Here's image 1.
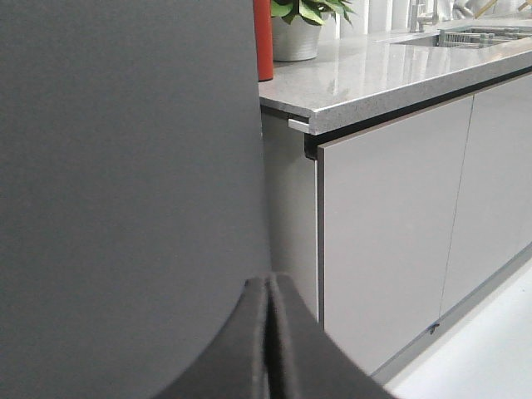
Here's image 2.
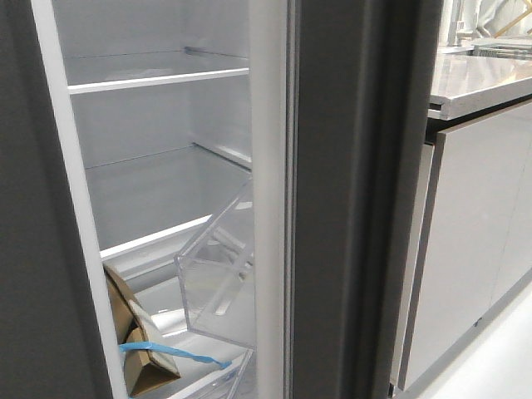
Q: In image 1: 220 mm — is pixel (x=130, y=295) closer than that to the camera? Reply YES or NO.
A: NO.
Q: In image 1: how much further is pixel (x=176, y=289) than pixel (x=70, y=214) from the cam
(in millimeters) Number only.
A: 123
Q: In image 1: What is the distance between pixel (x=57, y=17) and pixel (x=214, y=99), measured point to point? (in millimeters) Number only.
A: 196
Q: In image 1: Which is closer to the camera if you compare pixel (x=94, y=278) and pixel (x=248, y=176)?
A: pixel (x=94, y=278)
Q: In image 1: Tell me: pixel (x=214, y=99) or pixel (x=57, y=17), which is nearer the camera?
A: pixel (x=57, y=17)
